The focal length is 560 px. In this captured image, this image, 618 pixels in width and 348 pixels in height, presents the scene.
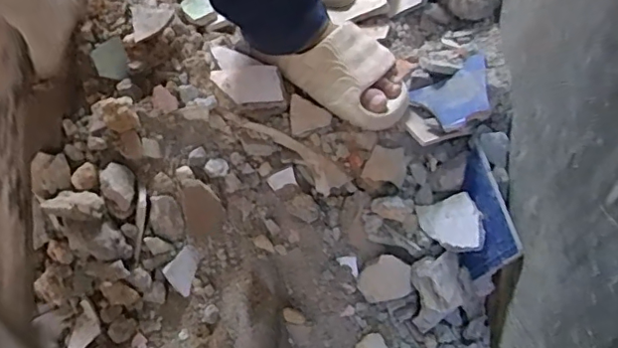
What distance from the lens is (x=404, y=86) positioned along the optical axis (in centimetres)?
77.2

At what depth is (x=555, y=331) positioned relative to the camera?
20.68 inches

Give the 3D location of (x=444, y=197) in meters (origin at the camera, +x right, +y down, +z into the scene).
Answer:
(0.180, 0.031, 0.745)

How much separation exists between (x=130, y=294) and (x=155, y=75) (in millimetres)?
304

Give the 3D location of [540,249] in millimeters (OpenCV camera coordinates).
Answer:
(245, 80, 596)

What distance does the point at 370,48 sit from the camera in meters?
0.768

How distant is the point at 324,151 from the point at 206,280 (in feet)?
0.795

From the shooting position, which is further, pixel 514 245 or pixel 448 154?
pixel 448 154

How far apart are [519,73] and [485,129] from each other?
0.086 m

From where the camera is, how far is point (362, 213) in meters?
0.781

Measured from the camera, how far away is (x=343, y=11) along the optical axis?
91.0 cm

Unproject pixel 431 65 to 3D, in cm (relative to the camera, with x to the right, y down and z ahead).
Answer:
(17.4, -15.4, 79.4)

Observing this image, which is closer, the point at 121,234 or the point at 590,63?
the point at 590,63

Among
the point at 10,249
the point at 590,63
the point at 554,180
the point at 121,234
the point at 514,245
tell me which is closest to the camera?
the point at 10,249

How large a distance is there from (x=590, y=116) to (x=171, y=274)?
54.0 cm

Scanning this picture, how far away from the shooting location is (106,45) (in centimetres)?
79.1

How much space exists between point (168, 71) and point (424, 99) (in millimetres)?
362

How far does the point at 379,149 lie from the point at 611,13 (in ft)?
1.079

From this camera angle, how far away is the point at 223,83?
2.439ft

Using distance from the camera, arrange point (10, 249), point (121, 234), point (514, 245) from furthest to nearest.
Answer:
point (121, 234)
point (514, 245)
point (10, 249)

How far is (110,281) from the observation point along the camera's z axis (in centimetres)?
72.4

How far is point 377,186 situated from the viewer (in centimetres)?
76.8
